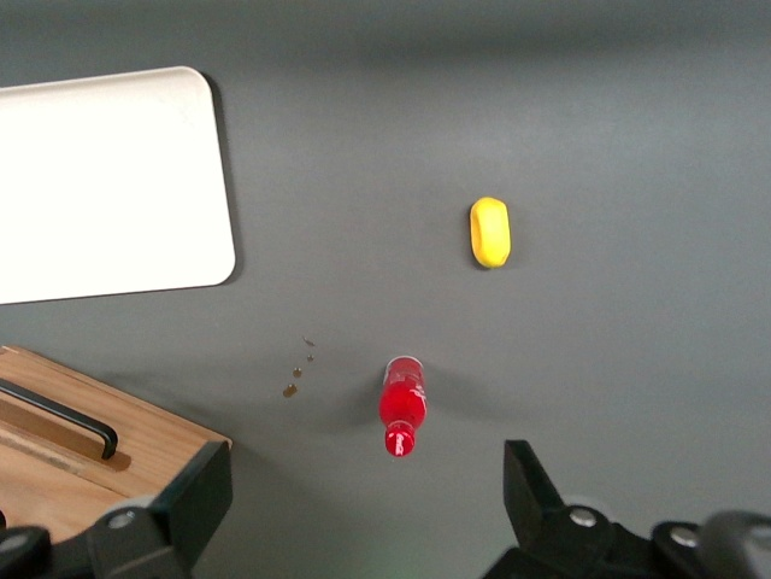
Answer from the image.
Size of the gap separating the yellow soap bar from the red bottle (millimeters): 143
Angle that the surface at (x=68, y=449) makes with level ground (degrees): 89
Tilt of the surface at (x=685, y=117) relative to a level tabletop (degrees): 0
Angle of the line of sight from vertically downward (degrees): 10
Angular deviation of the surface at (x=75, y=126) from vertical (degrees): 90
